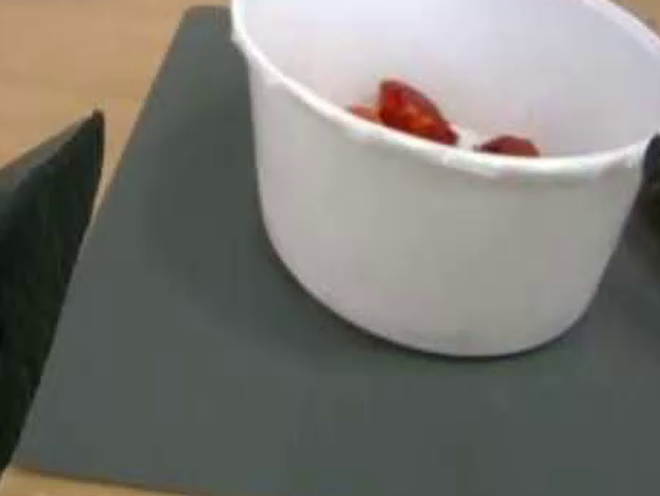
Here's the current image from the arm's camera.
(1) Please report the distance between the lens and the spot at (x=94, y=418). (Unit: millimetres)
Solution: roughly 286 mm
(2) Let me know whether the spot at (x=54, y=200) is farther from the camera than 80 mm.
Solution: yes
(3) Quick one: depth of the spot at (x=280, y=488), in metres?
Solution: roughly 0.279 m
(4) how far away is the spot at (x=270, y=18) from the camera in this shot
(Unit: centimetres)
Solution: roughly 38.1 cm
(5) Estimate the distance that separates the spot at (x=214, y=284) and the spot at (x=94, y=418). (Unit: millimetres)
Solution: roughly 83 mm
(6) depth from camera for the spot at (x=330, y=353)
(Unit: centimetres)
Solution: roughly 32.7 cm
